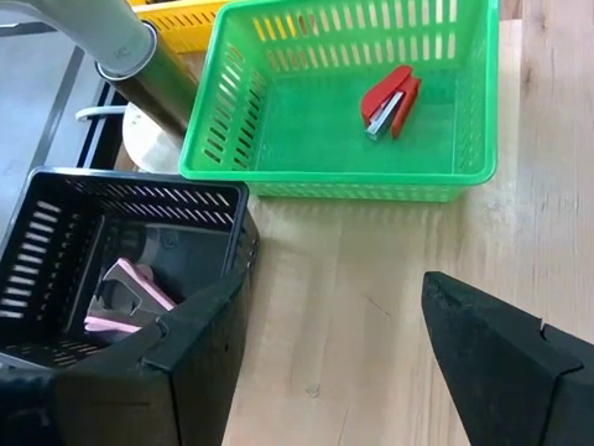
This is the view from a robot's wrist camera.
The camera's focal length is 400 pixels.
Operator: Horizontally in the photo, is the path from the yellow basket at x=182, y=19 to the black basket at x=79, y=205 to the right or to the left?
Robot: Left.
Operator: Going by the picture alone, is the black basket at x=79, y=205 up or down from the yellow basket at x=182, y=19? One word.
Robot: Down.
